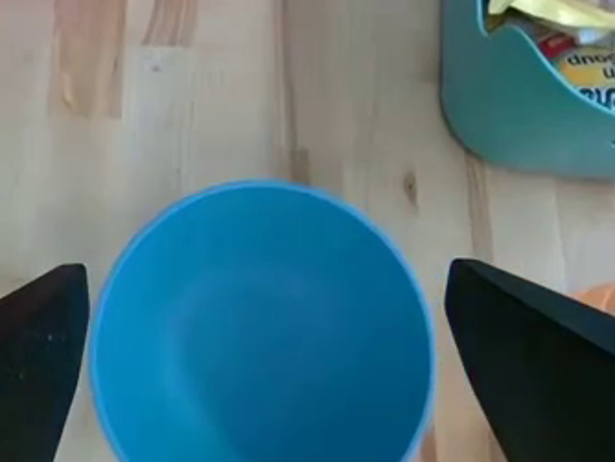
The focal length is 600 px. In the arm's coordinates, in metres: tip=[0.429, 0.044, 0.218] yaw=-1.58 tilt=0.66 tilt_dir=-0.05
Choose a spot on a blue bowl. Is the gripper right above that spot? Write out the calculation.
Blue bowl: pixel (262, 354)
Where the gripper would land: (229, 348)
Offset right in the picture ≈ 0.017 m
Offset up in the picture ≈ -0.003 m
Picture right, in the arm's axes = (cos(yaw), sin(yaw)) = (cos(-1.58), sin(-1.58)) = (-0.009, -1.000)
Picture up, in the arm's axes = (-sin(yaw), cos(yaw)) = (1.000, -0.009)
Move = offset right × picture right + offset up × picture up = 0.017 × (-0.009, -1.000) + (-0.003) × (1.000, -0.009) = (-0.003, -0.017) m
Target = tip + move = (0.429, 0.044) + (-0.003, -0.017) = (0.426, 0.027) m
Distance to move = √((-0.003)² + (-0.017)²) = 0.017 m
Lined up (within 0.02 m)? 0.017 < 0.02, so yes
